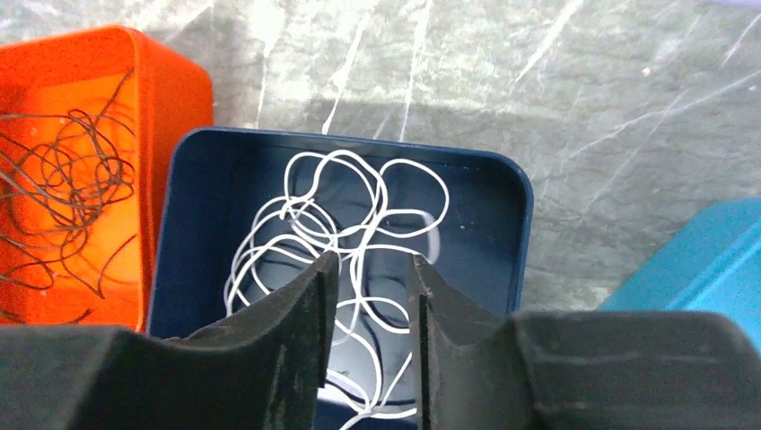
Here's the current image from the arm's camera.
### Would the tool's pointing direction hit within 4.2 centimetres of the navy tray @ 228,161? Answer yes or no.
no

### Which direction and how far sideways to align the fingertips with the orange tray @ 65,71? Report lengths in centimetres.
22.3 left

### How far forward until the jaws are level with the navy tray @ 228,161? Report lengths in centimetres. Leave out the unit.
9.0

